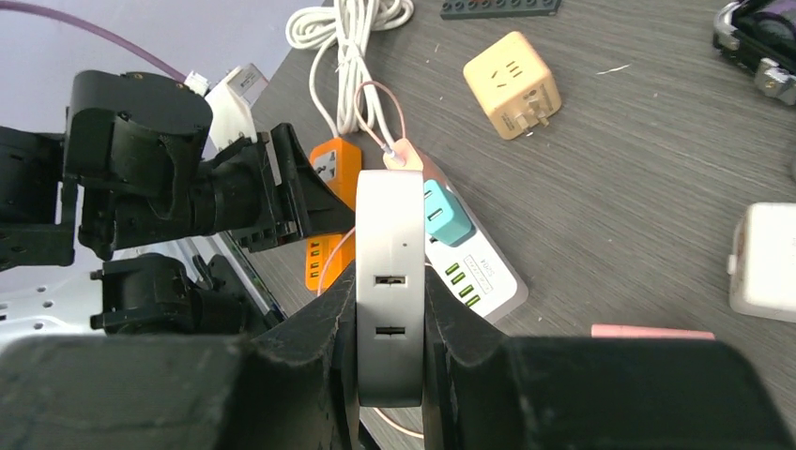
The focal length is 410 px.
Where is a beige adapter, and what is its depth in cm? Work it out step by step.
Pixel: (507, 74)
Edge pixels: (488, 48), (538, 123)
Apparent size = √((538 - 488)² + (123 - 48)²) = 90 px
Real size ≈ 7.5 cm
Distance from the camera = focal length × real size / apparent size = 410 × 7.5 / 90 = 34.2 cm
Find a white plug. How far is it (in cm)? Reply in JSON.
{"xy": [761, 262], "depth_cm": 20.8}
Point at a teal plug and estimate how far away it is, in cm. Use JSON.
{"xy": [449, 225], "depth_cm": 29.6}
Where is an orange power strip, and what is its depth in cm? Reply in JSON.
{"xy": [335, 157], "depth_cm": 43.8}
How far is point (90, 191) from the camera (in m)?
0.24
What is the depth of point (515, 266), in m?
0.33
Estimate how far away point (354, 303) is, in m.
0.11
